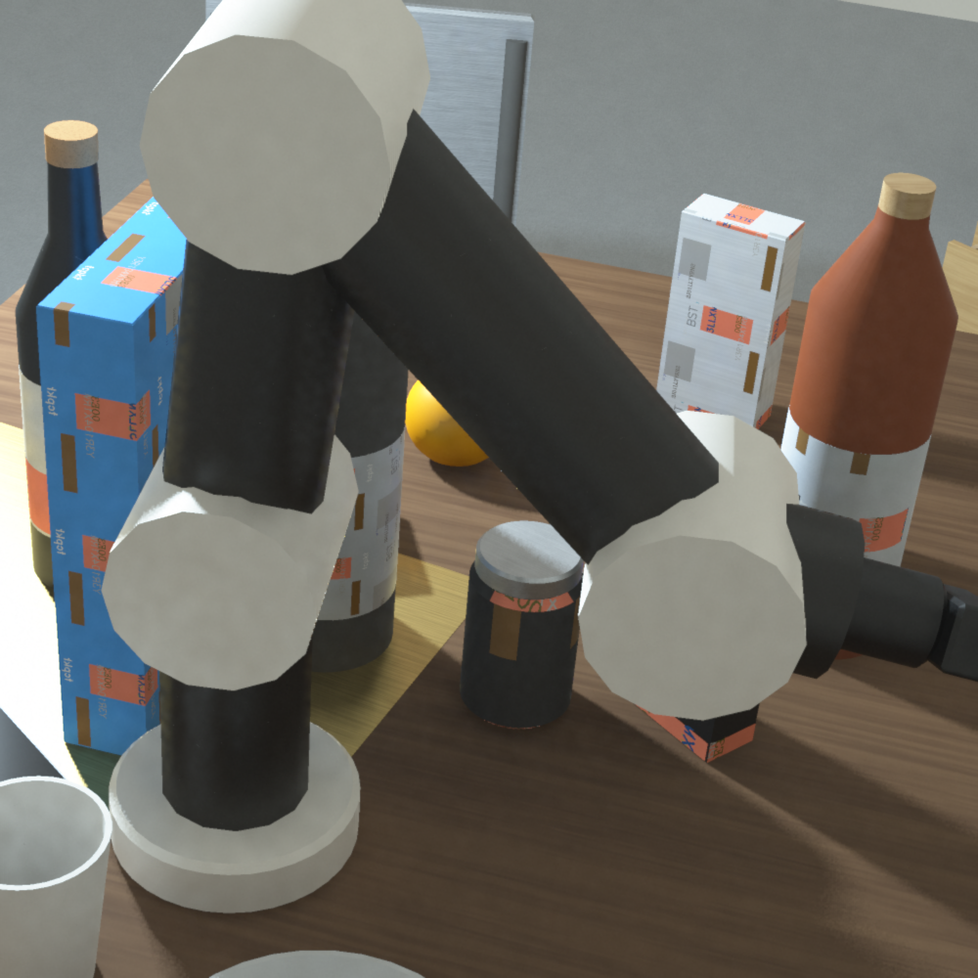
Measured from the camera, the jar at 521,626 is 41.8 in away.
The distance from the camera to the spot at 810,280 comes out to 147.5 in.
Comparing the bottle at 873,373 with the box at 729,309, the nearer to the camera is the bottle.
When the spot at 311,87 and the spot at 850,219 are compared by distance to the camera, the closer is the spot at 311,87.
